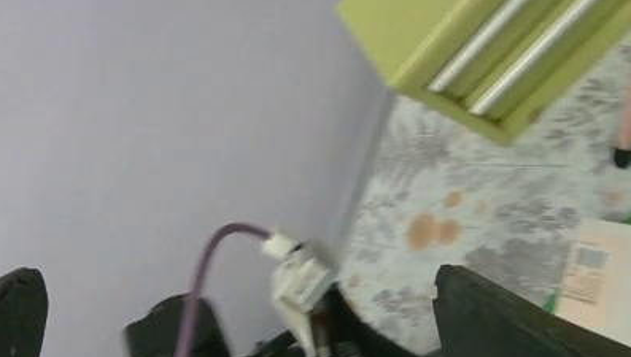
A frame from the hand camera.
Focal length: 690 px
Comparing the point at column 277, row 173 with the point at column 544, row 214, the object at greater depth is the point at column 277, row 173.
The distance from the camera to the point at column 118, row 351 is 853mm.
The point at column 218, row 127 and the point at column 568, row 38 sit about 428mm from each other.
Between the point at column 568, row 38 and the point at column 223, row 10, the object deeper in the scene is the point at column 223, row 10.
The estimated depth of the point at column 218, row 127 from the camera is 896mm.
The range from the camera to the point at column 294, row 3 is 938mm.
